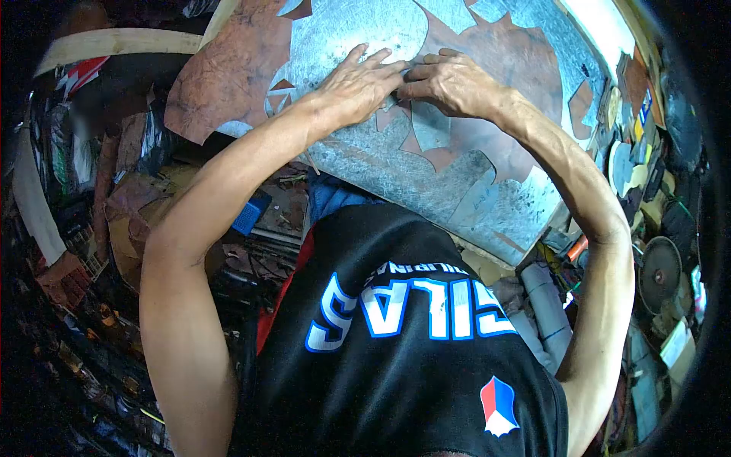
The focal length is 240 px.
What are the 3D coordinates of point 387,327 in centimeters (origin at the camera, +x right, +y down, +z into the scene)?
(2.4, 8.3, 18.5)

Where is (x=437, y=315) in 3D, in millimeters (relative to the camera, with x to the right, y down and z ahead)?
(78, 85, 210)

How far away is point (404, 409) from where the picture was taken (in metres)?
0.18

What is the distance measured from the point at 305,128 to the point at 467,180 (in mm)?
318

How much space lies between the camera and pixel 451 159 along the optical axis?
38.2 cm

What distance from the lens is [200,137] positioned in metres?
0.32

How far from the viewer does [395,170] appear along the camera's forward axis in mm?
394

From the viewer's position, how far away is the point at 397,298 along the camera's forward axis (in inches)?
8.28

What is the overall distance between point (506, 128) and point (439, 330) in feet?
0.77

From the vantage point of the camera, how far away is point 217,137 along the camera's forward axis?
335 mm

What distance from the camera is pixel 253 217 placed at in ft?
4.24

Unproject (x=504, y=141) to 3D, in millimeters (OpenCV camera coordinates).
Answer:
(273, -164, 355)

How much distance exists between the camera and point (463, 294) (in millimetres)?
220

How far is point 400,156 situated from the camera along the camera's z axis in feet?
1.25

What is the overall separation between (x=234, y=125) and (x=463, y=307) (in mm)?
424

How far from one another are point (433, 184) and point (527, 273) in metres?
1.83
